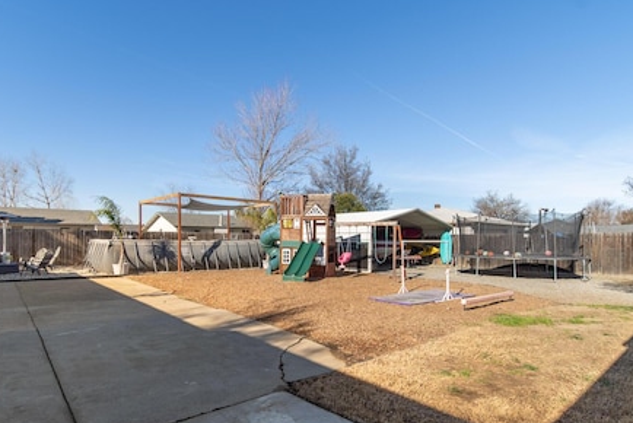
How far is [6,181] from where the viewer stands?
4190 cm

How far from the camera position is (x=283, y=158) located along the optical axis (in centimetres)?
3046

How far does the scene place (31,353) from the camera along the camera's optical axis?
193 inches

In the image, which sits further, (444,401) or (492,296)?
(492,296)

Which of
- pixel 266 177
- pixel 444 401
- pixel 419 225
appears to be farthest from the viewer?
pixel 266 177

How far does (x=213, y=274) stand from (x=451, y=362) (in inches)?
457

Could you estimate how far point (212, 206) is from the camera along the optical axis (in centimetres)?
2067

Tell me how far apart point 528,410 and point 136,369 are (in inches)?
149

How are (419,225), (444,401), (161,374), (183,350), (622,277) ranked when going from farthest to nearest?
(419,225)
(622,277)
(183,350)
(161,374)
(444,401)

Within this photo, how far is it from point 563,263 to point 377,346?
16.8 meters

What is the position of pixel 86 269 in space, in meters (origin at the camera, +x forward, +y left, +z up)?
(17.67, 9.71, -2.49)

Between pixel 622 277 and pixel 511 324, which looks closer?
pixel 511 324

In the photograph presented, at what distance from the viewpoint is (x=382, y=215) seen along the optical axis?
22632 millimetres

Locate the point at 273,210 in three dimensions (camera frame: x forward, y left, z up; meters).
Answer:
(20.98, 2.15, -0.01)

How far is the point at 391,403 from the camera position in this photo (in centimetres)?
341

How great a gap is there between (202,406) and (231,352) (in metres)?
1.66

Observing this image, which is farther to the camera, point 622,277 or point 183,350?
point 622,277

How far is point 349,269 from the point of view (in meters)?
18.3

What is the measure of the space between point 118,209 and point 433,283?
537 inches

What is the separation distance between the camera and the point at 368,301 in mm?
9082

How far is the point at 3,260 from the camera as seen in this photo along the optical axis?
1564cm

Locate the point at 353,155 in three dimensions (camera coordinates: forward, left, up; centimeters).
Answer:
(3769, -347, 504)

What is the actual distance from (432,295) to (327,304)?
2.76m
